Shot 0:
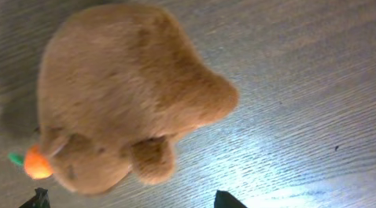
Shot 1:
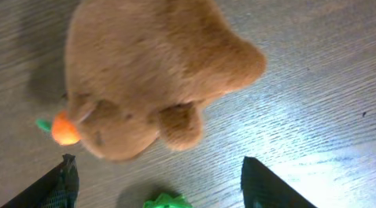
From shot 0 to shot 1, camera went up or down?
Down

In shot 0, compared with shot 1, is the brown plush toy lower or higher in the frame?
Lower

